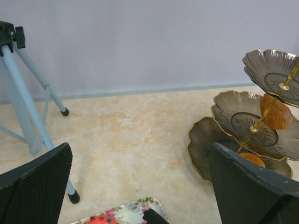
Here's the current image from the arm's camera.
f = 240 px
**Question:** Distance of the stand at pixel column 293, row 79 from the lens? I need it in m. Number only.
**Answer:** 0.446

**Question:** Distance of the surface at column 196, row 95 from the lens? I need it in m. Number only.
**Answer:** 0.752

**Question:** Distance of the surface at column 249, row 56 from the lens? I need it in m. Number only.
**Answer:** 0.443

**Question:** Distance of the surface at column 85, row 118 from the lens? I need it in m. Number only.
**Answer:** 0.620

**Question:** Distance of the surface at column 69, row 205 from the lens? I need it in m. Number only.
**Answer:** 0.453

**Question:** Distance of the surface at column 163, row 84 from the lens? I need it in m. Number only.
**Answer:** 0.760

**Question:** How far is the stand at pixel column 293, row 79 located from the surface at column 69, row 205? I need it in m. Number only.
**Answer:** 0.491

